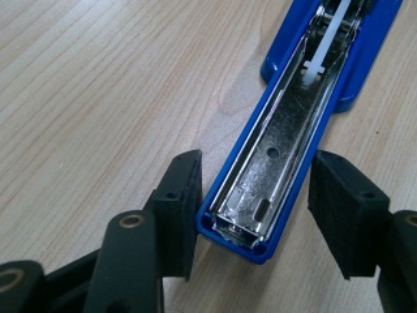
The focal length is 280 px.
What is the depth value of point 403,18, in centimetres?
Looks like 16.0 cm.
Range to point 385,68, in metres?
Maybe 0.147 m.
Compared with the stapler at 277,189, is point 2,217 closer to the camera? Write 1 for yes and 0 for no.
0
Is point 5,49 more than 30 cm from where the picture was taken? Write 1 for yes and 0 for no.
0
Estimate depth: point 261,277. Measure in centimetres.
11.1 cm from the camera.
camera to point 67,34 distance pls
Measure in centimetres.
About 16.1 cm.
